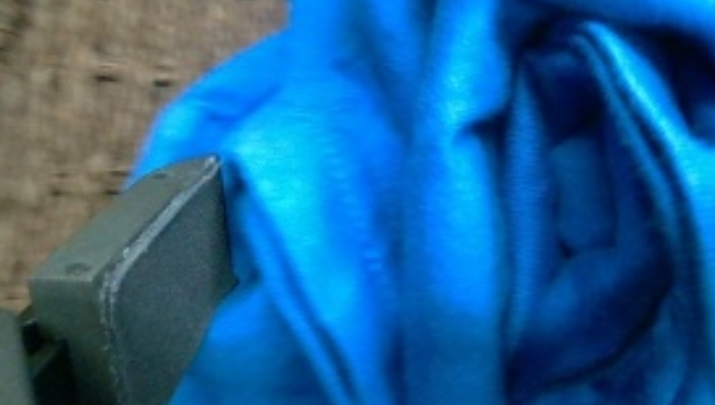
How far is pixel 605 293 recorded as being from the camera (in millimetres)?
77

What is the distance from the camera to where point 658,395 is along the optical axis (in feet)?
0.25

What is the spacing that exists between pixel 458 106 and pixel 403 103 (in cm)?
1.3

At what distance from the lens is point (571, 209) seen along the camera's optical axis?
3.15 inches

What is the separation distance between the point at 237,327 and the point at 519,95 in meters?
0.05

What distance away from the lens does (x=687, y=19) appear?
6.9cm

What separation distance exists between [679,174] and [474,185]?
0.03m

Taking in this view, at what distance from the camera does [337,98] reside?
9.4 cm

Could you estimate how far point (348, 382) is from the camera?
0.08 metres

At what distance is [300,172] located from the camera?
0.09m

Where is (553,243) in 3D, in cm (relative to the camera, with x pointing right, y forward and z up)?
(2.9, 8.1, -0.6)

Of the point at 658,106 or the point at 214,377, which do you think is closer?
the point at 658,106

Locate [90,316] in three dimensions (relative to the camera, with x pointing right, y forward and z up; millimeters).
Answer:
(-30, 67, -13)

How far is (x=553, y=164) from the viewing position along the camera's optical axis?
80 millimetres

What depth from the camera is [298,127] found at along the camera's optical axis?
0.304 ft

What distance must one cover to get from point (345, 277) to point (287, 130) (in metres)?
0.03

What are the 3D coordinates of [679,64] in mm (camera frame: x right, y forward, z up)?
(44, 74, 19)
